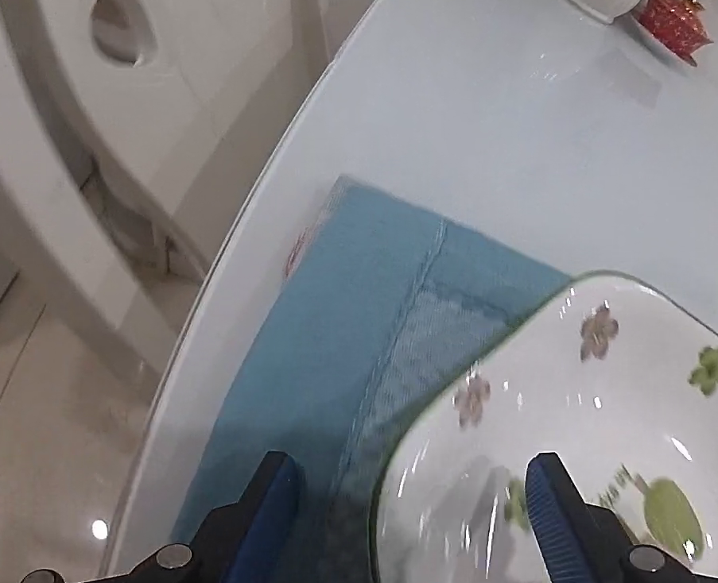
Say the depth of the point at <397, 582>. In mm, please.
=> 96
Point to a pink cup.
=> not visible
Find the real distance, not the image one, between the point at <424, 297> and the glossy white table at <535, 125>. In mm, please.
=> 166
